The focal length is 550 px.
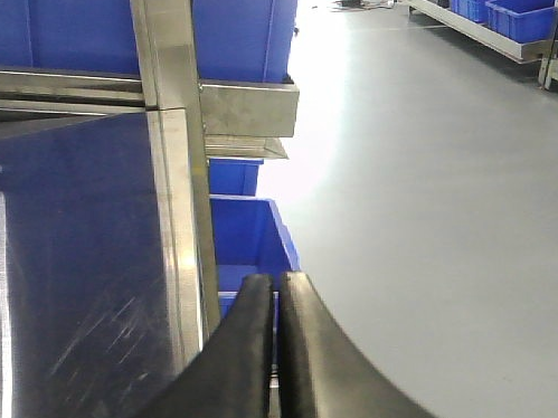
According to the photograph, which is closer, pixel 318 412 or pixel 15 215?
pixel 318 412

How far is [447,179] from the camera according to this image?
2.131 m

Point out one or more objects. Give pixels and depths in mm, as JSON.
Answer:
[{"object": "blue bin", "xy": [252, 233], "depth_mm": 1240}]

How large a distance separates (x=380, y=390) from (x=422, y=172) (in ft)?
7.148

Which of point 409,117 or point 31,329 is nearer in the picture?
point 31,329

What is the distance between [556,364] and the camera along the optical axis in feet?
4.424

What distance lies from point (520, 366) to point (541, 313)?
0.216 m

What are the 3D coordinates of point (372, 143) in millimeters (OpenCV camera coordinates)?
(411, -287, 2422)

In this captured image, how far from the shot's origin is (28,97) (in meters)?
0.653

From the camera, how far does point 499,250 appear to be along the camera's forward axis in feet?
5.697

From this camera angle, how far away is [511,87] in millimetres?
2982

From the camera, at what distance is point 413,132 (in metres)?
2.515

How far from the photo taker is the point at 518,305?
152.5cm

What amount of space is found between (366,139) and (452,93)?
0.770m

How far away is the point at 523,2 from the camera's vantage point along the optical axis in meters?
3.174

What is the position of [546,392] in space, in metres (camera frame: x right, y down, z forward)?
(0.594, 0.408, 1.280)

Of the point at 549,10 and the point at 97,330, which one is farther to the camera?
the point at 549,10

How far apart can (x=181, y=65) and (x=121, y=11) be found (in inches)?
4.94
